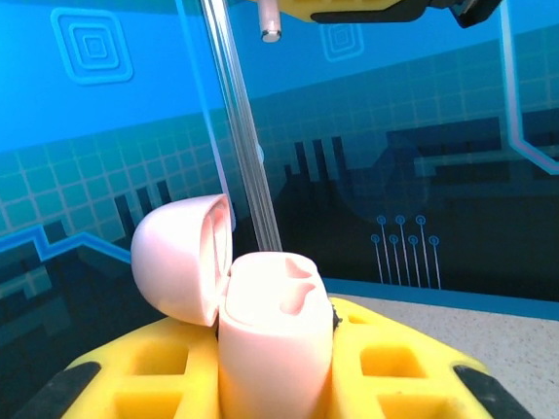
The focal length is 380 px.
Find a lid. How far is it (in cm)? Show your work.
Pixel: (182, 243)
Edges: (179, 201), (185, 321)
Apparent size = √((185 - 179)² + (321 - 201)²) = 120 px
Actual size ≈ 2.3 cm
Depth = focal length × actual size / apparent size = 380 × 2.3 / 120 = 7.3 cm
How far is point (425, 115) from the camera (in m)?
0.621
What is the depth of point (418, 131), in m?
0.635
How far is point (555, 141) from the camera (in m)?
0.528
